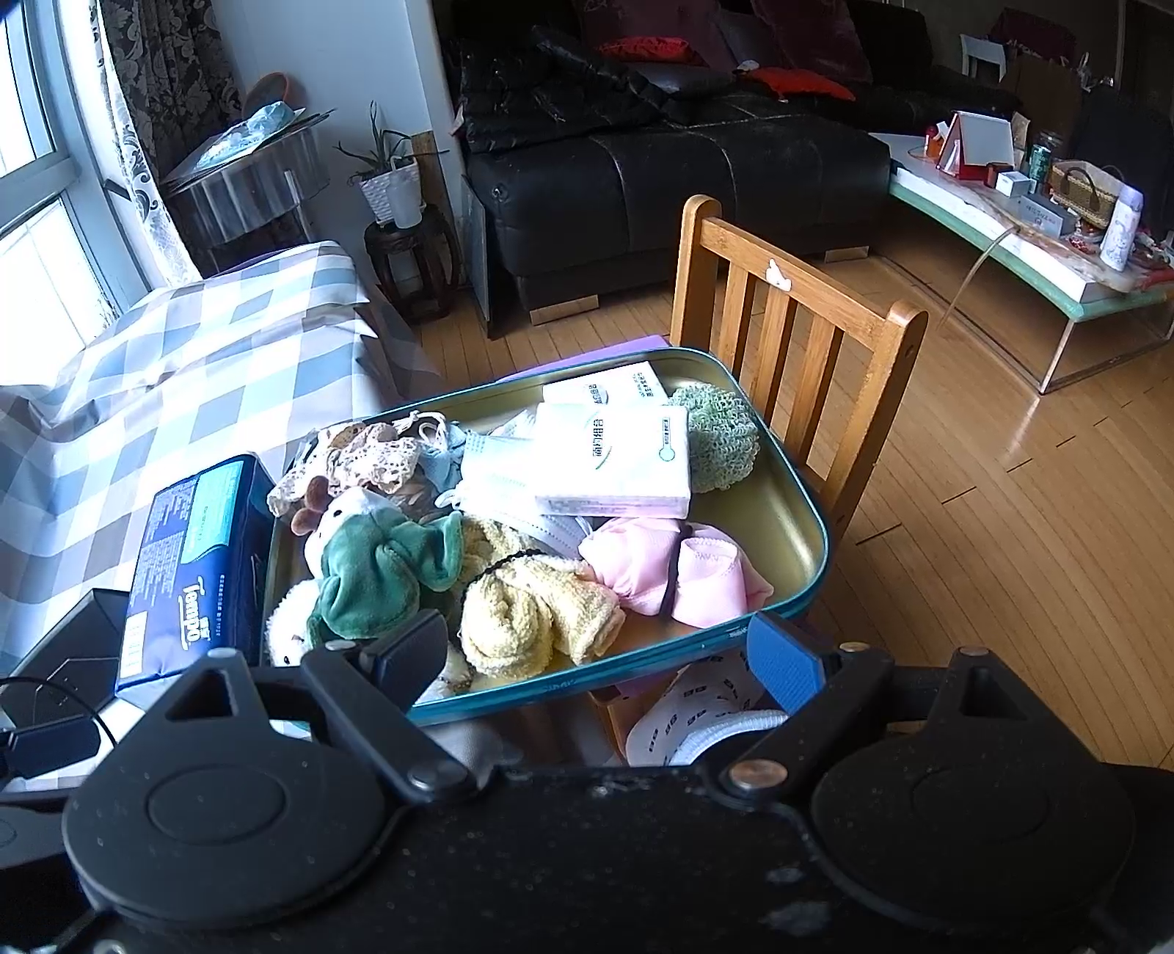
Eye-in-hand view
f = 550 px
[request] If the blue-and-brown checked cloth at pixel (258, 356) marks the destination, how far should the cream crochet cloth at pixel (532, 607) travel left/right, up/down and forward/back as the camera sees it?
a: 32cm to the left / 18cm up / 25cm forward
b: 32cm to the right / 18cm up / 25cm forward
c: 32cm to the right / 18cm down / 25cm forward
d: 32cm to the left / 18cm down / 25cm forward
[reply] a
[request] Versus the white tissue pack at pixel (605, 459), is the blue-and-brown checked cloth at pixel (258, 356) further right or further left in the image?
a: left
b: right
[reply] a
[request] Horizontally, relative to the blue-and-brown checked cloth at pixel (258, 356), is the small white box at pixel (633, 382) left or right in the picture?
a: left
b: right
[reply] b
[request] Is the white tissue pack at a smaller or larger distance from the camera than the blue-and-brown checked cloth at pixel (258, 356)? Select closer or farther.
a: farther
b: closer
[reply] b
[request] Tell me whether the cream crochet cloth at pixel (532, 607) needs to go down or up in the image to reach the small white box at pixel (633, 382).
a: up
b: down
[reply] a
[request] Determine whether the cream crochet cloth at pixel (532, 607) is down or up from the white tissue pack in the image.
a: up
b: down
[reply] b
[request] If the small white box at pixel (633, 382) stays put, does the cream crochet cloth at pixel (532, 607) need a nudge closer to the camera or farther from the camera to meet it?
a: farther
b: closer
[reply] a
